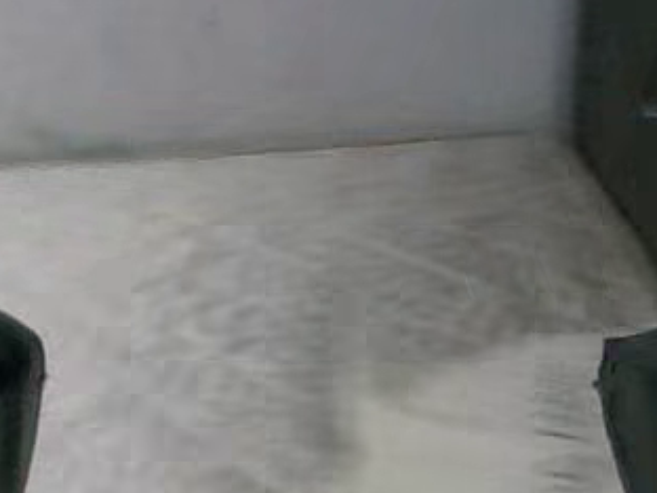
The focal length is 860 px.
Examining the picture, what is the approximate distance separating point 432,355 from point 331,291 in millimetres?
163

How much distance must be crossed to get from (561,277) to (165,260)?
0.463 meters

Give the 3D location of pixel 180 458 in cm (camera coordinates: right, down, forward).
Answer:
(-12.6, 18.0, 70.9)

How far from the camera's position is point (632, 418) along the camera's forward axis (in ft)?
0.333

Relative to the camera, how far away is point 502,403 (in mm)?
527

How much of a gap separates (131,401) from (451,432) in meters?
0.371

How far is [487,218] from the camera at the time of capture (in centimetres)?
108.8

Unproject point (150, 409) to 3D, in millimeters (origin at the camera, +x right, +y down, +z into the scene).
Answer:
(-164, 151, 771)

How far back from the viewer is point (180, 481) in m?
0.684

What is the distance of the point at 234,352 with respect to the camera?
2.790ft

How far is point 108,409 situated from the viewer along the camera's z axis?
0.775 meters

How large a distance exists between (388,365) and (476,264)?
216mm

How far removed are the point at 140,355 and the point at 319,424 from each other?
22.2 cm

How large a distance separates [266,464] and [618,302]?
41.3cm

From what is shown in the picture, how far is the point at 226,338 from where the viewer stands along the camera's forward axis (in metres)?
0.876

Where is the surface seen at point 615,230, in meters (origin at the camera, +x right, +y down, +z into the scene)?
(0.326, -0.016, 1.008)

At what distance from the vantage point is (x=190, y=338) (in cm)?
88.0

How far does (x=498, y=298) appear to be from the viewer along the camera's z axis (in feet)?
3.004
